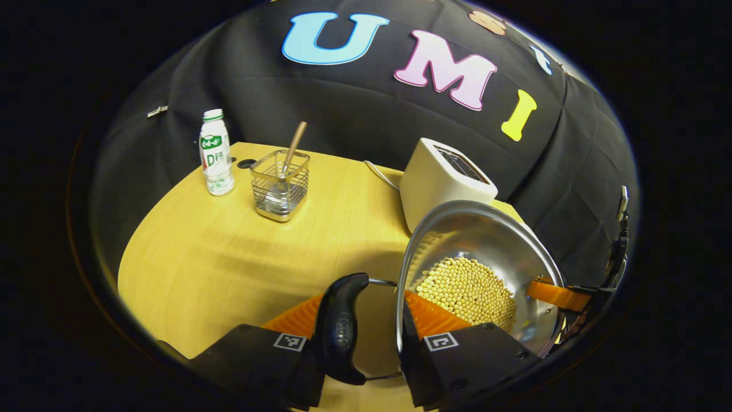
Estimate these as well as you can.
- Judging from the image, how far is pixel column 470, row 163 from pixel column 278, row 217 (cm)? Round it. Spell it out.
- Forty-one centimetres.
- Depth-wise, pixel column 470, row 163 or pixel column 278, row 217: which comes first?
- Pixel column 278, row 217.
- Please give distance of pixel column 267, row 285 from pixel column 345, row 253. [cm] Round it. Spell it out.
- Fourteen centimetres.
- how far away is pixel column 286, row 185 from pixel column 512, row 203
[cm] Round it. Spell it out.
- One hundred twenty centimetres.
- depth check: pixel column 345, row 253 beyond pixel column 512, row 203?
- Nope.
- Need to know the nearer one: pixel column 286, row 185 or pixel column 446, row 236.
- Pixel column 446, row 236.
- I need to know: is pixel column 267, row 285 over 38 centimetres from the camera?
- Nope.
